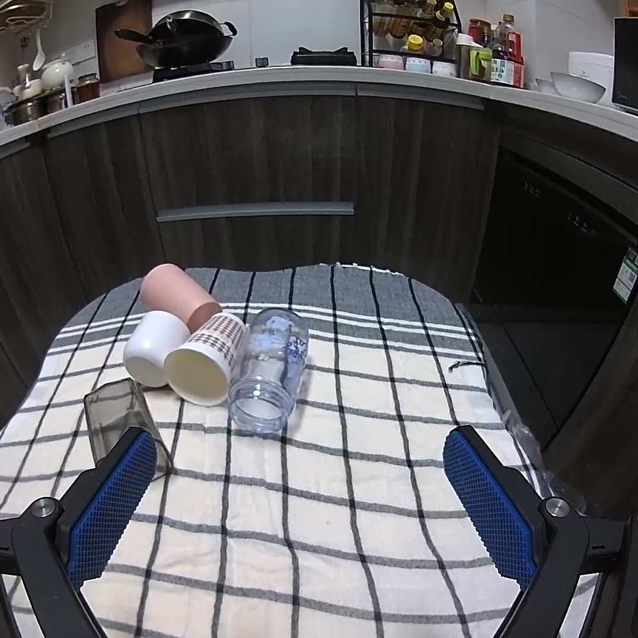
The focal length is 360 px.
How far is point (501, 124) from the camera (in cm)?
75.5
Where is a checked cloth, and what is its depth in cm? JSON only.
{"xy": [318, 555], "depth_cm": 24.2}
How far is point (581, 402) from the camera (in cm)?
53.3
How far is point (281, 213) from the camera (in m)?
1.008
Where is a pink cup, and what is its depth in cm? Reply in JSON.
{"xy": [170, 290], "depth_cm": 43.9}
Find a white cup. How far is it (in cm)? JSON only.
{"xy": [200, 365], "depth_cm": 34.6}
